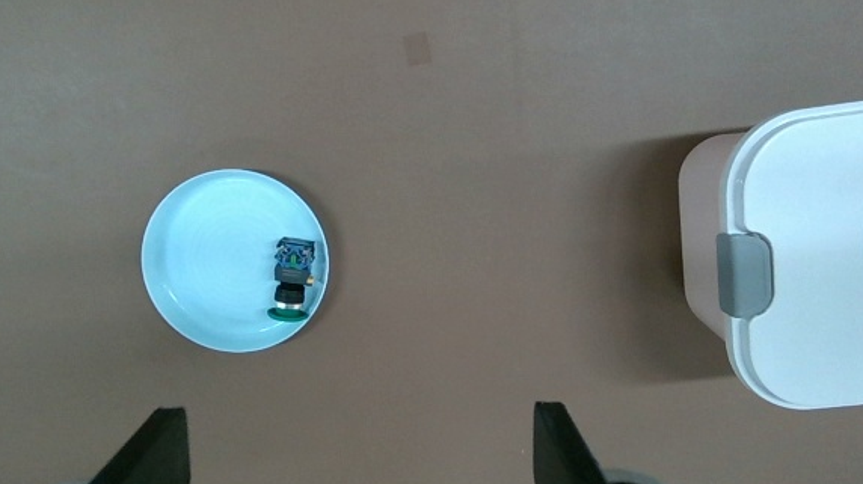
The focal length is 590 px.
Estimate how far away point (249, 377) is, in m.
0.609
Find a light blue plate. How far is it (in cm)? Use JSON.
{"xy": [213, 232], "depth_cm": 58.9}
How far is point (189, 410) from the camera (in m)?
0.613
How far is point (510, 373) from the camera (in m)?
0.609
